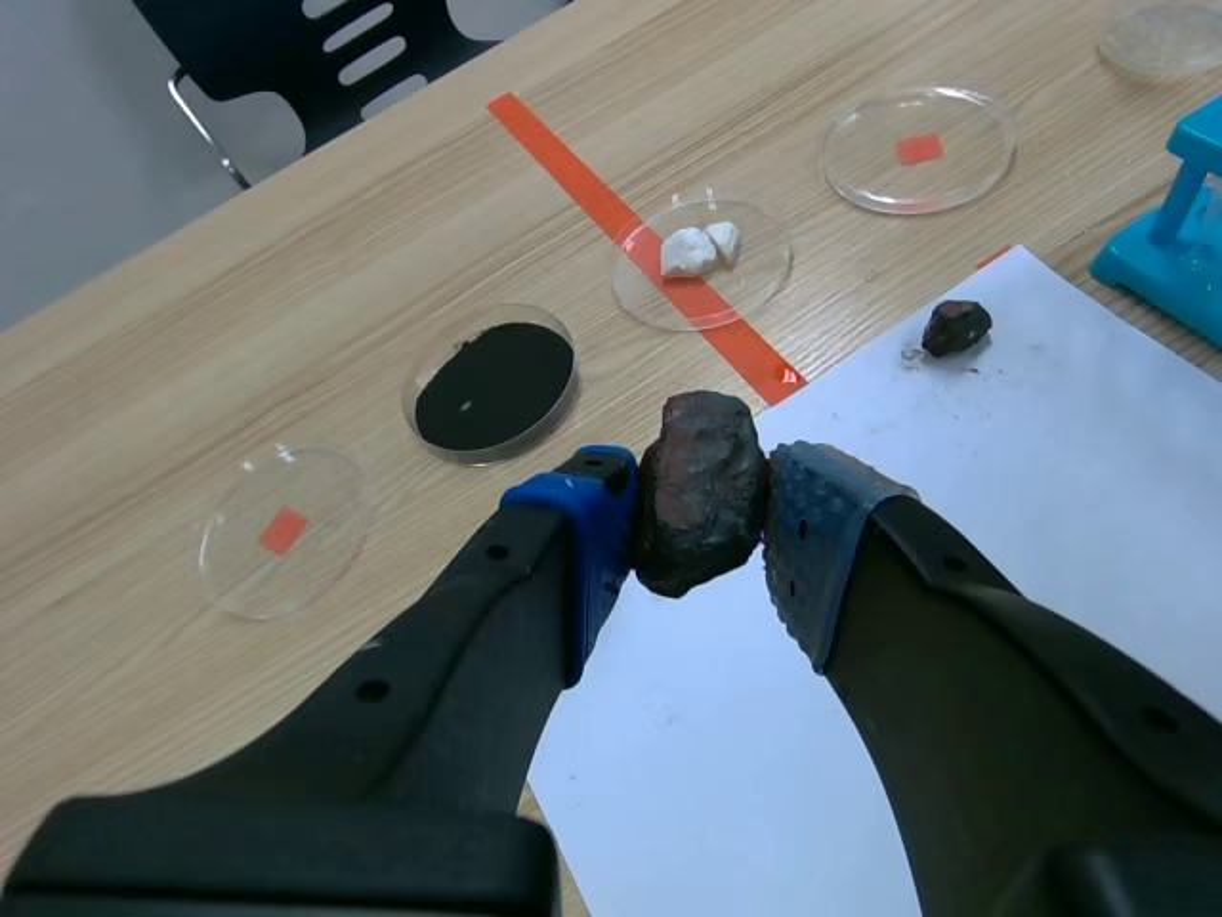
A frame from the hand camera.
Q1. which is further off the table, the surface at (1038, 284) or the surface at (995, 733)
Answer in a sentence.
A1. The surface at (995, 733) is higher.

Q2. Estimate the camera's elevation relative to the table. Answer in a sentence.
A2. The camera is at 27.1 centimetres.

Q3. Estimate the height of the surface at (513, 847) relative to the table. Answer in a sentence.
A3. It's 21.7 centimetres up.

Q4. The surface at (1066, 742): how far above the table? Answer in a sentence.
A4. Its height is 18.6 centimetres.

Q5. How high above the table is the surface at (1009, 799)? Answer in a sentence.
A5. Its height is 17.5 centimetres.

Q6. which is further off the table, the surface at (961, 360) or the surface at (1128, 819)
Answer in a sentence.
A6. The surface at (1128, 819) is higher.

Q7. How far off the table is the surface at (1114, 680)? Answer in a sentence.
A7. It's 18.7 centimetres up.

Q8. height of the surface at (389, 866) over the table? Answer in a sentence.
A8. Its height is 22.0 centimetres.

